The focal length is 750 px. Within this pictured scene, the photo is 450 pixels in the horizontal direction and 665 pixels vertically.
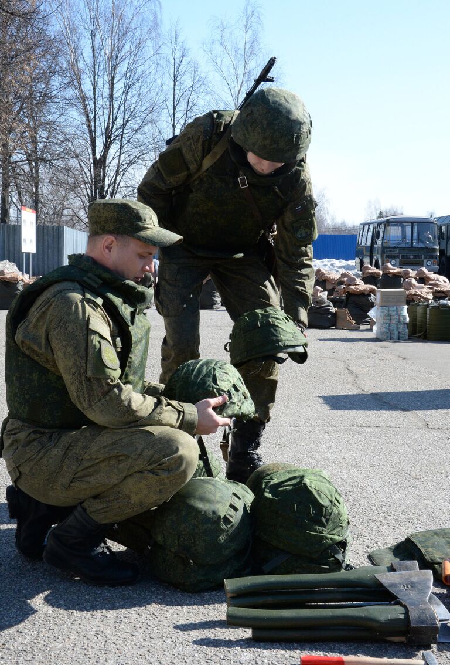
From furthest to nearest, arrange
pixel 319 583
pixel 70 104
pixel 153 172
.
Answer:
pixel 70 104
pixel 153 172
pixel 319 583

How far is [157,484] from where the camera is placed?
288cm

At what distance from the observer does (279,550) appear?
9.91 ft

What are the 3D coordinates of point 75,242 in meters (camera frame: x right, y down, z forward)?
(-5.92, -3.56, 29.62)

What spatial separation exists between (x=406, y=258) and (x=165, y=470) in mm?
24820

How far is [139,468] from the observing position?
9.41 ft

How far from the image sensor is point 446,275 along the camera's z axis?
94.0ft

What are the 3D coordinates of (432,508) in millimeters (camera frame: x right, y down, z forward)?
(1089, 923, 3938)

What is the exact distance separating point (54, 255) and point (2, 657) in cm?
2610

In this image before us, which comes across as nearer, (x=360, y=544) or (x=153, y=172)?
(x=360, y=544)

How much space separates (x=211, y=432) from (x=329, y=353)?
8.01m

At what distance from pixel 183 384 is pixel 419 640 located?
4.57 feet

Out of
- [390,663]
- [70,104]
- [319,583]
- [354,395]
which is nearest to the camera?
[390,663]

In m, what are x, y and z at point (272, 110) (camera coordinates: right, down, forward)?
(0.26, -1.20, 4.05)

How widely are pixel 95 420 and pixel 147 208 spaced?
908mm

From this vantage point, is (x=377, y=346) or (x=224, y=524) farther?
(x=377, y=346)

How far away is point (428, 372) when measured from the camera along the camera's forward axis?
9391 millimetres

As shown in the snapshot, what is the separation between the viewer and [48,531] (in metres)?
3.39

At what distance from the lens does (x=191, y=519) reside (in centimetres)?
294

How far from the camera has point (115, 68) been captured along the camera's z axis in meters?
31.3

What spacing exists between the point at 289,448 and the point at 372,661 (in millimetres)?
2976

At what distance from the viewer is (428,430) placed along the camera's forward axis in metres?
5.98
